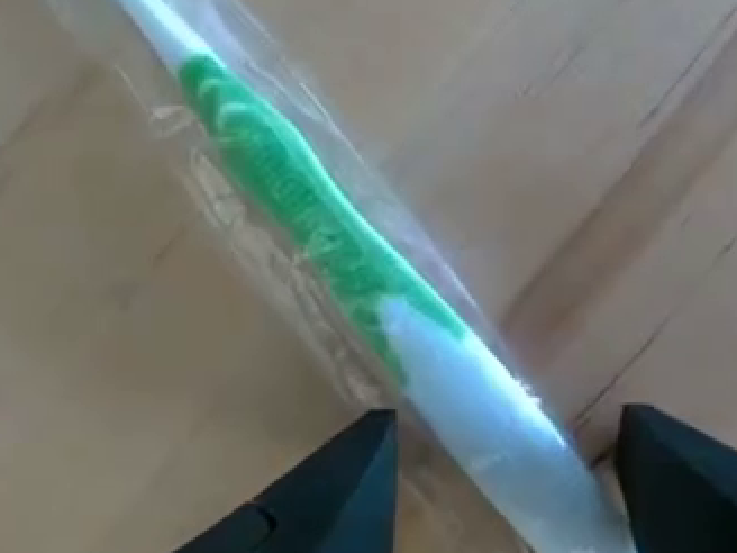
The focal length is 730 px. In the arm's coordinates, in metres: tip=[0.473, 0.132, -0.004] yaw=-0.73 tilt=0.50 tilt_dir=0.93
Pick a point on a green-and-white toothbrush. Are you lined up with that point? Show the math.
Green-and-white toothbrush: at (315, 221)
Spot straight below the gripper: (522, 430)
Gap right in the picture ≈ -0.027 m
Gap up in the picture ≈ 0.028 m
Picture right, in the arm's axes = (cos(yaw), sin(yaw)) = (cos(-0.73), sin(-0.73)) = (0.745, -0.667)
Picture up, in the arm's axes = (-sin(yaw), cos(yaw)) = (0.667, 0.745)
Move = gap right · picture right + gap up · picture up = -0.027 · (0.745, -0.667) + 0.028 · (0.667, 0.745) = (-0.001, 0.039) m
Goal = tip + move = (0.473, 0.132) + (-0.001, 0.039) = (0.472, 0.171) m
Distance to move = √((-0.001)² + 0.039²) = 0.039 m
Lined up (within 0.02 m)? 0.039 ≥ 0.02, so no
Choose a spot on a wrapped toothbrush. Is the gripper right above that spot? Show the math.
Wrapped toothbrush: at (360, 320)
Spot straight below the gripper: (522, 430)
Gap right in the picture ≈ -0.023 m
Gap up in the picture ≈ 0.015 m
Picture right, in the arm's axes = (cos(yaw), sin(yaw)) = (cos(-0.73), sin(-0.73)) = (0.745, -0.667)
Picture up, in the arm's axes = (-sin(yaw), cos(yaw)) = (0.667, 0.745)
Move = gap right · picture right + gap up · picture up = -0.023 · (0.745, -0.667) + 0.015 · (0.667, 0.745) = (-0.007, 0.027) m
Goal = tip + move = (0.473, 0.132) + (-0.007, 0.027) = (0.466, 0.159) m
Distance to move = √((-0.007)² + 0.027²) = 0.028 m
Lined up (within 0.02 m)? 0.028 ≥ 0.02, so no
